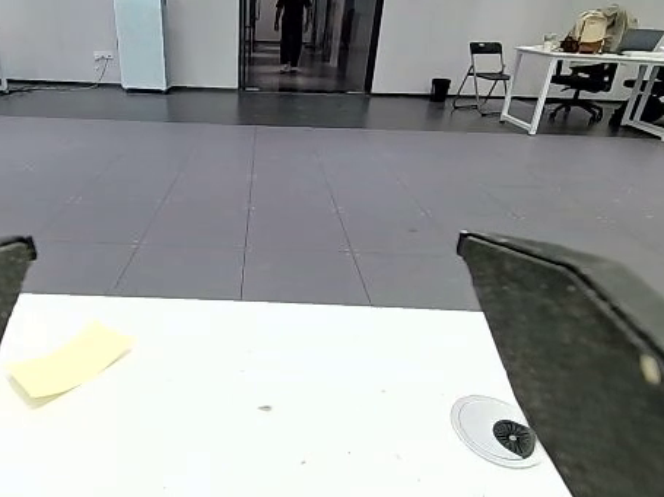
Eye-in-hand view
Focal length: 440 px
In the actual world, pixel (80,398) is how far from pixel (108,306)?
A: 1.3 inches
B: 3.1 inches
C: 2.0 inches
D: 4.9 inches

D: 4.9 inches

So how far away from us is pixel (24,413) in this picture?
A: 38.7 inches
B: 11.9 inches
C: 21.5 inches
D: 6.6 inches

B: 11.9 inches

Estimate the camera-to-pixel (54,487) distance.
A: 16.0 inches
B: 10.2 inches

B: 10.2 inches

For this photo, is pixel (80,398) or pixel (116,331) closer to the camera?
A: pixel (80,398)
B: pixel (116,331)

A: pixel (80,398)

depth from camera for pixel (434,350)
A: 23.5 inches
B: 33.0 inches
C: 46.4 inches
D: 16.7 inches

D: 16.7 inches

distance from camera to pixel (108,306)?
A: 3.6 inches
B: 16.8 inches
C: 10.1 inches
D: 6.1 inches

B: 16.8 inches

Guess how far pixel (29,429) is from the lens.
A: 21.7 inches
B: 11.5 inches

B: 11.5 inches

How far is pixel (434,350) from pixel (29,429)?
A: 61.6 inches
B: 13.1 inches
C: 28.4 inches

B: 13.1 inches

